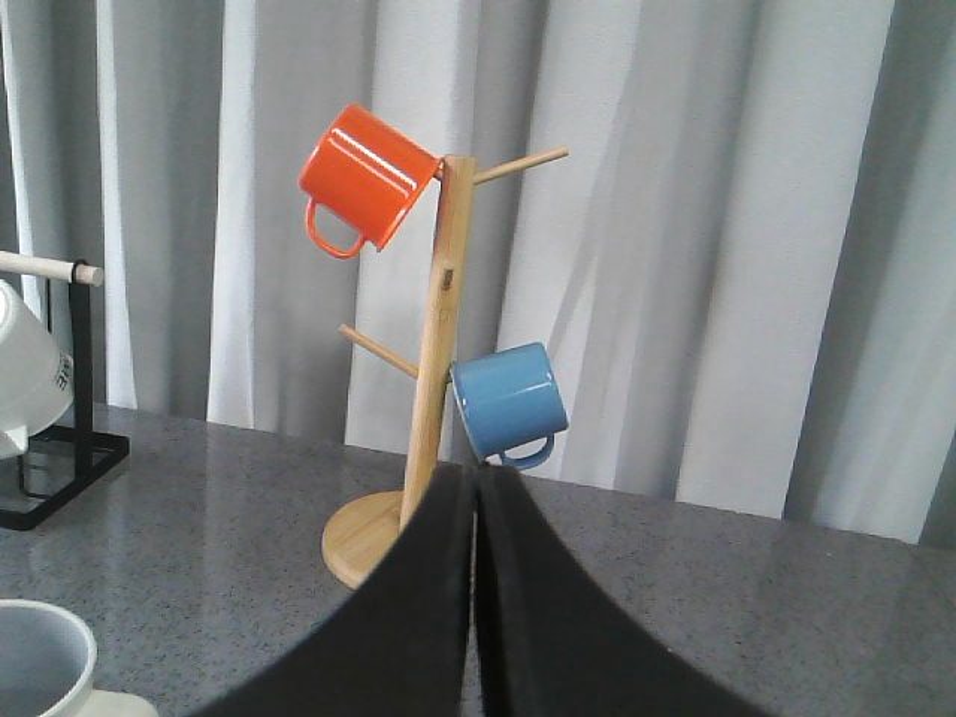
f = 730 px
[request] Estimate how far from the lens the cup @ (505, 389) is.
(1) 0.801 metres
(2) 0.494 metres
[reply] 2
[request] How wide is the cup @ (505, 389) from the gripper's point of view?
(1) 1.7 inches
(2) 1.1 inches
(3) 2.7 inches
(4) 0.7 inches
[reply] 3
